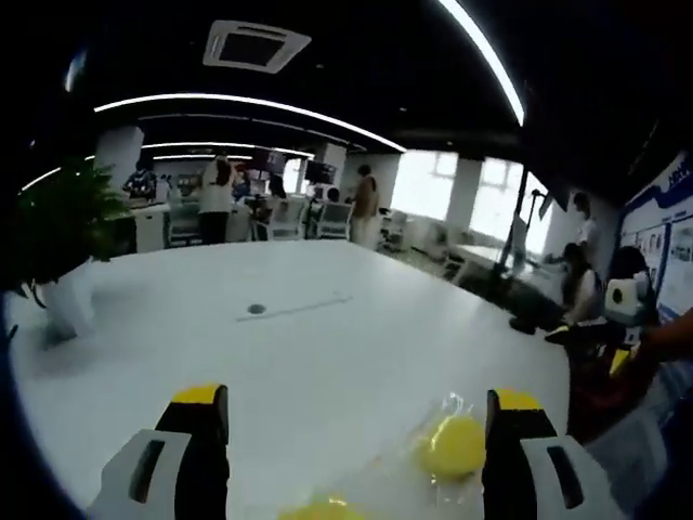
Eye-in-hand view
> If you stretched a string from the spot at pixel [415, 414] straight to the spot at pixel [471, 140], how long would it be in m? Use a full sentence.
From the spot at pixel [415, 414] to the spot at pixel [471, 140] it is 4.4 m.
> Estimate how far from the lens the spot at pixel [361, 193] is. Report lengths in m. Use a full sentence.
The distance from the camera to the spot at pixel [361, 193] is 3.3 m.
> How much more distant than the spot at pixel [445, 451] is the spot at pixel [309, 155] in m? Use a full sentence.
In this image, the spot at pixel [309, 155] is behind the spot at pixel [445, 451] by roughly 5.8 m.
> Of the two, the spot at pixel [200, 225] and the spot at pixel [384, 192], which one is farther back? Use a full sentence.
Of the two, the spot at pixel [200, 225] and the spot at pixel [384, 192], the farther is the spot at pixel [384, 192].
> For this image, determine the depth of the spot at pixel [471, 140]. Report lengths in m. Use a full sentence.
The camera is separated from the spot at pixel [471, 140] by 3.2 m.
